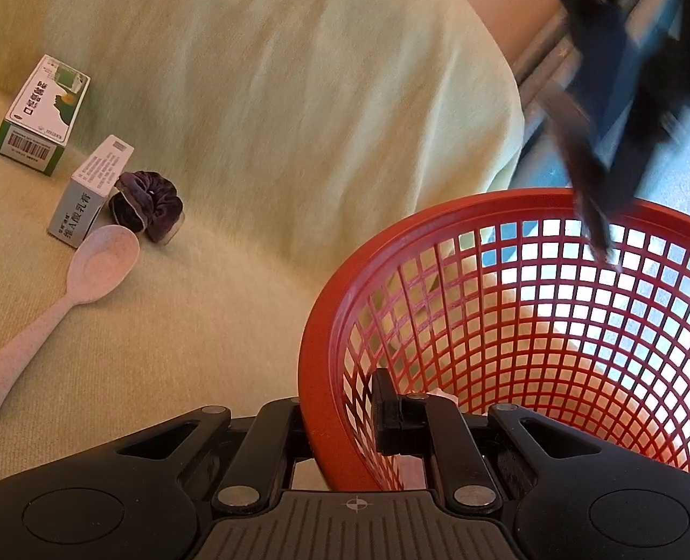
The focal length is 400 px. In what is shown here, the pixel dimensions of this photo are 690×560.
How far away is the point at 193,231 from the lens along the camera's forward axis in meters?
0.337

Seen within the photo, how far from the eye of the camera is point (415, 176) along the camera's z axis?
1.457 feet

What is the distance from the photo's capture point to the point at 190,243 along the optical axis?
0.312 m

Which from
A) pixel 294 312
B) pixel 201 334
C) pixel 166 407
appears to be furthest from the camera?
pixel 294 312

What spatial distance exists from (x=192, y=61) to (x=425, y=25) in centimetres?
26.1

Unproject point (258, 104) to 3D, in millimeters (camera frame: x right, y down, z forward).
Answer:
(-87, -175, 355)

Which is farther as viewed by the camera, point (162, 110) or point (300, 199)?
point (300, 199)

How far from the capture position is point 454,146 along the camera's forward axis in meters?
0.438

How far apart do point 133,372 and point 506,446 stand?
0.533 ft

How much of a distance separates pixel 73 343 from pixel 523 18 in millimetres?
977

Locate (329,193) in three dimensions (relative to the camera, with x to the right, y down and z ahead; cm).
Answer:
(-1.8, -9.9, 43.8)

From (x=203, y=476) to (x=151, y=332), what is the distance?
15.4cm

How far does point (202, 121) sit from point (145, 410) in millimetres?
286

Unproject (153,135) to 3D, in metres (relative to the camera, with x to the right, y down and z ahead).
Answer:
(-0.182, -0.135, 0.320)

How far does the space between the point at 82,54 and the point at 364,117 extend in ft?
1.014

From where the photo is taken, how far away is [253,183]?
1.296 ft

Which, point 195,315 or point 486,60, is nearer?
point 195,315

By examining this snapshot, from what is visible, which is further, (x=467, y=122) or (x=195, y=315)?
(x=467, y=122)

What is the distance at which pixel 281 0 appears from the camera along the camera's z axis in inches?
12.01

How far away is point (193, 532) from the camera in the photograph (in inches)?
1.73

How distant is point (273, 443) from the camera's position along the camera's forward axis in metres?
0.070

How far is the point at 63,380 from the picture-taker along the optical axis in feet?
0.411

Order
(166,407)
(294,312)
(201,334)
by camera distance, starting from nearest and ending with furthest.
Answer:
(166,407)
(201,334)
(294,312)
